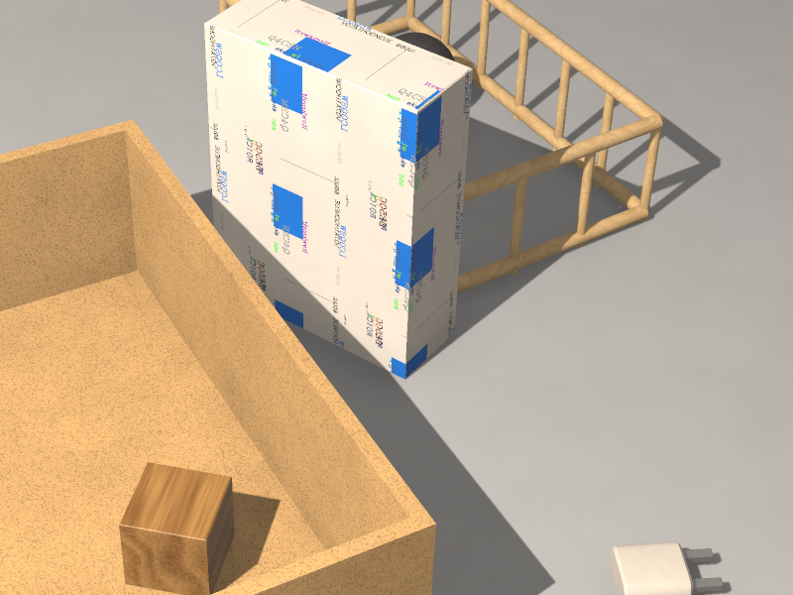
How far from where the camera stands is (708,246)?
1229mm

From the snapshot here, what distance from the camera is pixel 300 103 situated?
1.030m

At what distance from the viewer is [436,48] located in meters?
1.306

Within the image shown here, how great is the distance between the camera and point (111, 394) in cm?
108.6

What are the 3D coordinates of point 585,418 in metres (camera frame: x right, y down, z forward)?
(0.120, 0.077, 1.087)

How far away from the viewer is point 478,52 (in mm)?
1361

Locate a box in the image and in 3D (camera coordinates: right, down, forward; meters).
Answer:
(340, 175), at (-0.034, -0.075, 1.043)

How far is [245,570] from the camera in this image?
97.7cm

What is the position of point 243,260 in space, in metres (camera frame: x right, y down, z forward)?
(-0.103, -0.025, 1.144)

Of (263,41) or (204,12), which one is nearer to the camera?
(263,41)

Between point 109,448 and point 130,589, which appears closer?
point 130,589

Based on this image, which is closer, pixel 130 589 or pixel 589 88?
pixel 130 589

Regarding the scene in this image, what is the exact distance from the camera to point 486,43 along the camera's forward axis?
135.3cm

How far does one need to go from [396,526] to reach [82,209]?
0.388m

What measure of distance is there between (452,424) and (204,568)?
20.8cm

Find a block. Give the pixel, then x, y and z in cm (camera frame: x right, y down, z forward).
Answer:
(177, 530), at (-11.9, 12.7, 93.3)

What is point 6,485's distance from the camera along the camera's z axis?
102.3cm

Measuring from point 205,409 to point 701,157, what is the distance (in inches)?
18.20

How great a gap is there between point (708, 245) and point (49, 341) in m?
0.470
